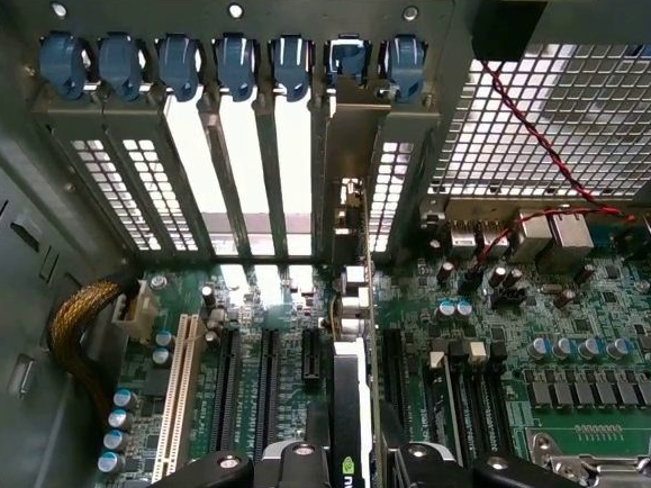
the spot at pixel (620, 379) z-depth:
22.0 centimeters
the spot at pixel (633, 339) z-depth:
23.3 centimeters
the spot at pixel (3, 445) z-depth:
14.8 centimeters
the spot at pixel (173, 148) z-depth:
17.8 centimeters
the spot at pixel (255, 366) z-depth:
22.1 centimeters
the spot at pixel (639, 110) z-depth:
18.9 centimeters
